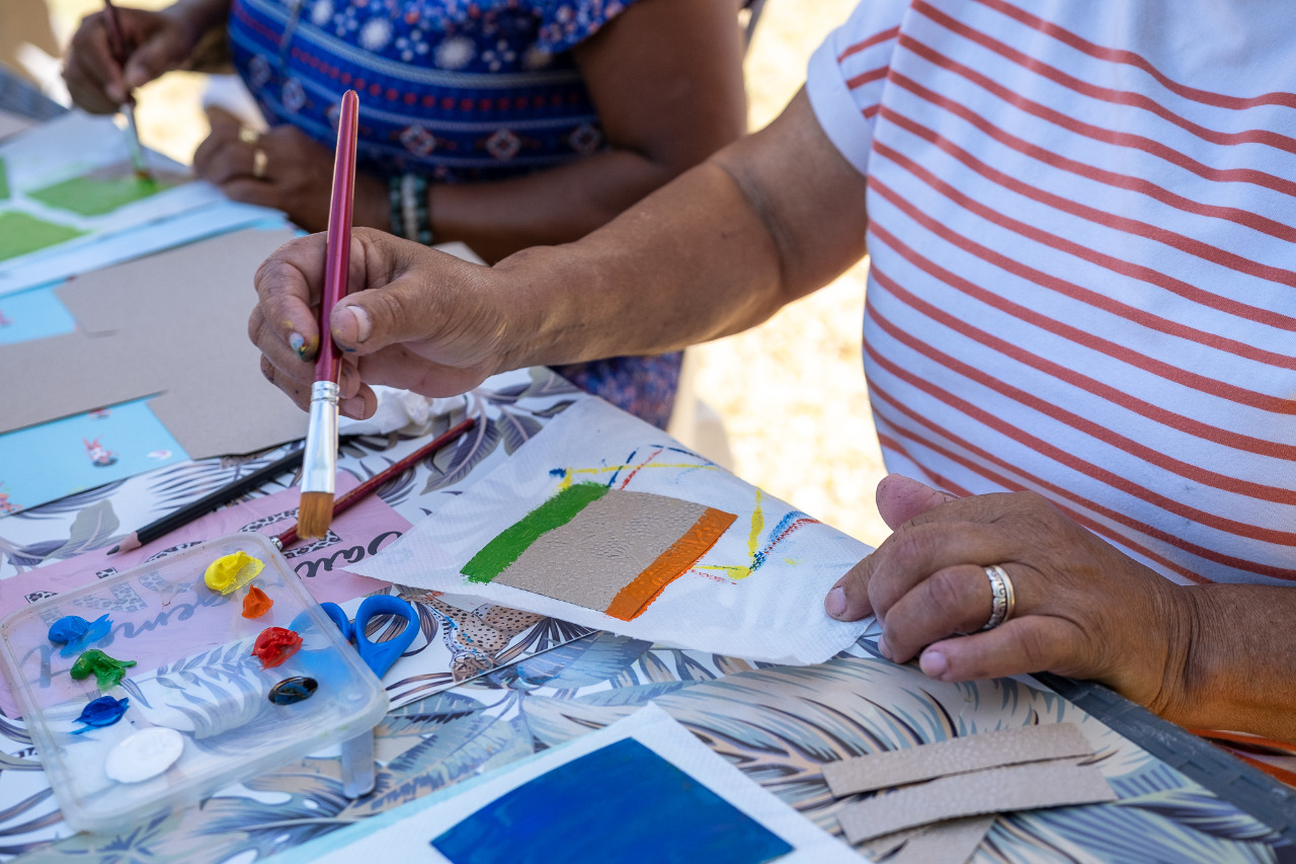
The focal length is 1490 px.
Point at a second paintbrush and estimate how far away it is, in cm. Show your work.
Pixel: (383, 476)
Opposite edges: (276, 544), (476, 419)
Size in pixels = sqrt((476 - 276)^2 + (544 - 419)^2) = 236 px
Physical size ≈ 12.3 cm
Depth = focal length * physical size / size in pixels = 1490 * 12.3 / 236 = 77.7 cm
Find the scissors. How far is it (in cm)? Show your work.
Pixel: (361, 624)
Opposite edges: (320, 605), (410, 642)
Size in pixels = sqrt((410 - 320)^2 + (642 - 605)^2) = 97 px
Physical size ≈ 4.4 cm
Depth = focal length * physical size / size in pixels = 1490 * 4.4 / 97 = 67.6 cm
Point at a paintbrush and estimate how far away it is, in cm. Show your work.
Pixel: (328, 350)
Opposite edges: (313, 534), (351, 90)
Size in pixels = sqrt((351 - 313)^2 + (534 - 90)^2) = 446 px
Physical size ≈ 20.0 cm
Depth = focal length * physical size / size in pixels = 1490 * 20.0 / 446 = 66.8 cm
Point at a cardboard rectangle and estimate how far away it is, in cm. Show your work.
Pixel: (975, 797)
Opposite edges: (837, 820), (1102, 776)
Size in pixels = sqrt((1102 - 837)^2 + (820 - 776)^2) = 269 px
Physical size ≈ 10.7 cm
Depth = focal length * physical size / size in pixels = 1490 * 10.7 / 269 = 59.3 cm
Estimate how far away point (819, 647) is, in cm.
66.5
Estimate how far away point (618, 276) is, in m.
0.876
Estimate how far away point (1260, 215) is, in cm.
73.9
